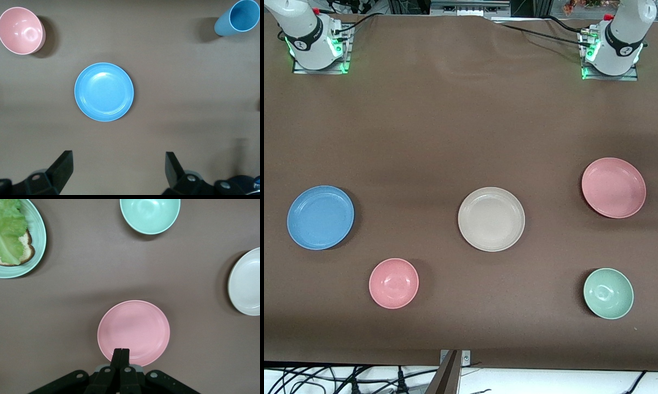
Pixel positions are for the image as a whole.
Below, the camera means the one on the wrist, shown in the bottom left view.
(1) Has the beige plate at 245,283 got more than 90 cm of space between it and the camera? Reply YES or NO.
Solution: NO
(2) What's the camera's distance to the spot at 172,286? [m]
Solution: Approximately 0.438 m
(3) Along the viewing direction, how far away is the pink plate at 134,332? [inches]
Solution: Approximately 17.6 in
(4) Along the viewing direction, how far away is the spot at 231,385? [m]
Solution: Approximately 0.533 m
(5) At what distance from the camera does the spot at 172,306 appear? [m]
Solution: Approximately 0.451 m
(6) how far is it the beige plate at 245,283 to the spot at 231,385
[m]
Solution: Approximately 0.350 m
